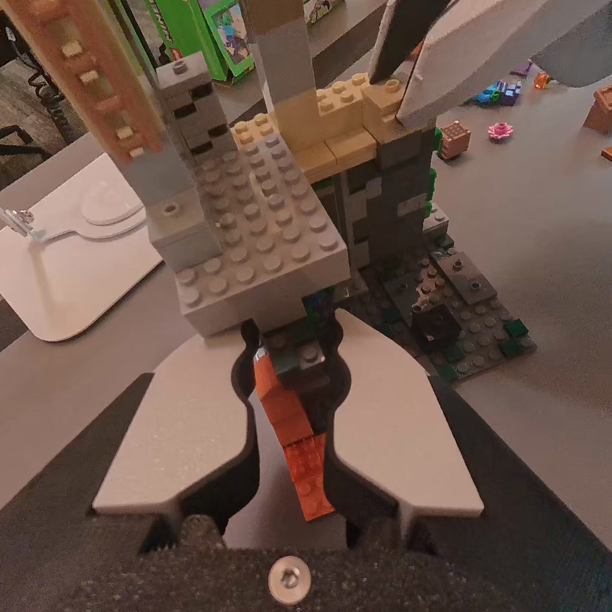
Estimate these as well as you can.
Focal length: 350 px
### Please report the distance between the lens and the orange slope at <281, 404>. No need to be exact.
~0.15 metres

### Give the depth of the grey table at <556, 418> relative to the camera. No need to be exact.
~0.15 metres

### Checking: how far is the brick model at <262, 228> from my camera right now? No need to be exact.
~0.11 metres

### Give me the depth of pixel <326, 351>. No need to be exact.
~0.13 metres

### Estimate depth: pixel <209, 239>. No need to be exact.
~0.10 metres

### Can you tell me whether pixel <269, 98> or pixel <133, 416> is closer to the camera?
Pixel <133, 416>

### how far the grey table at <556, 418> from the brick model at <262, 228>
No need to be exact.
~0.15 metres

### What distance is there between pixel <269, 98> and the orange slope at <281, 404>? No need to be exact.
~0.12 metres

